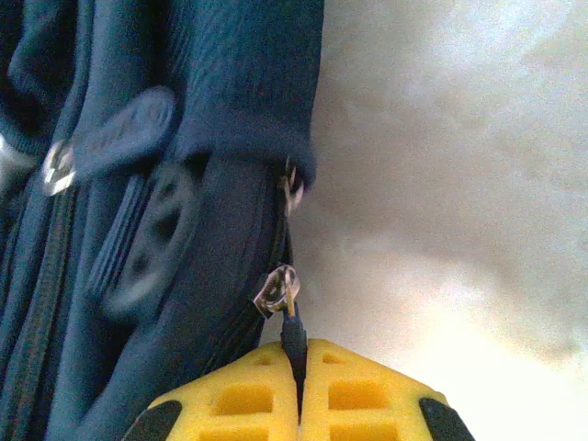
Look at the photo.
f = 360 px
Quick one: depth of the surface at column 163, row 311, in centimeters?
7.8 cm
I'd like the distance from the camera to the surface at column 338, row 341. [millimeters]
143 mm
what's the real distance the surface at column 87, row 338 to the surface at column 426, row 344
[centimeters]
10.3 cm
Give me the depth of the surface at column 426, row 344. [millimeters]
123 mm
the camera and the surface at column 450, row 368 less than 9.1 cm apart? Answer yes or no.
no
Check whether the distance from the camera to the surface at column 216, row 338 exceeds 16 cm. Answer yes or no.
no
